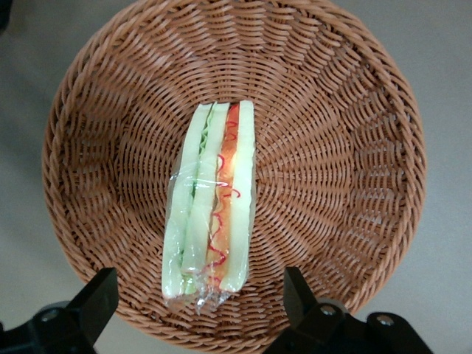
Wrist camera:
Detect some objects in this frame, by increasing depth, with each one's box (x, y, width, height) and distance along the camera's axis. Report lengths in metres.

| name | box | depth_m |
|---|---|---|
| plastic wrapped sandwich | [162, 100, 93, 209] | 0.175 |
| brown wicker basket | [43, 0, 383, 353] | 0.254 |

